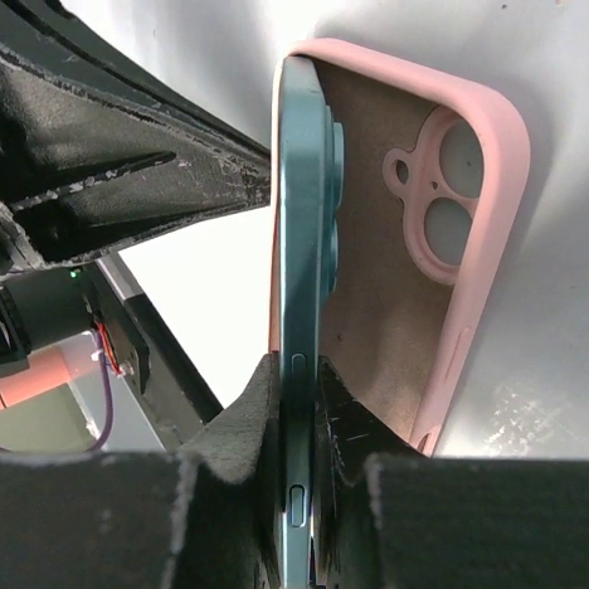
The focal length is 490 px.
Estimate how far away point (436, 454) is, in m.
0.15
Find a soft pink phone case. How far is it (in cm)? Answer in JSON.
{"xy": [403, 311], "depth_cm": 14.1}
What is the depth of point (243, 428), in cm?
8.8
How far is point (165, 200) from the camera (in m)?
0.16
